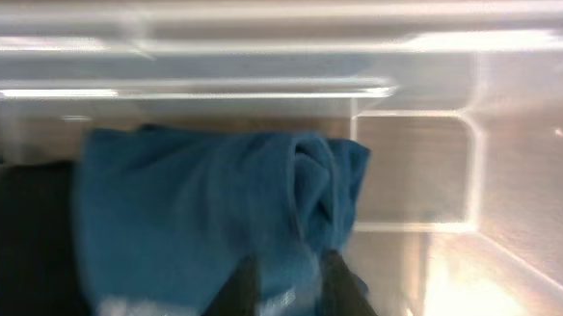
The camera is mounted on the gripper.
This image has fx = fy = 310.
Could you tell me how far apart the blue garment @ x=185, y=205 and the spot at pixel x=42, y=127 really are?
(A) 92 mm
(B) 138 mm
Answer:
B
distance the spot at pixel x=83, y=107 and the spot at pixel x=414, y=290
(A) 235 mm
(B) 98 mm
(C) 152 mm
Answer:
A
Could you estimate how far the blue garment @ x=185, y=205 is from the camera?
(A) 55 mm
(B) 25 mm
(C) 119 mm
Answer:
C
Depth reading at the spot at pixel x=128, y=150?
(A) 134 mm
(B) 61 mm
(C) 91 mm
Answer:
A
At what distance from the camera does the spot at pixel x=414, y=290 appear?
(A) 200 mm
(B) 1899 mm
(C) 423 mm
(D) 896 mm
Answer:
A
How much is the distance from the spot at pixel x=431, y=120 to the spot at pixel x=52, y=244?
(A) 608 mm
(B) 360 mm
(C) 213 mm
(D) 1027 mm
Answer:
C
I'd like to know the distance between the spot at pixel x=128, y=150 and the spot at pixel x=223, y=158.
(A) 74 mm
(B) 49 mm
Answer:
B
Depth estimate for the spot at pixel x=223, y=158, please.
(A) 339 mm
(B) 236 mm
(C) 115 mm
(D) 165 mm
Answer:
C
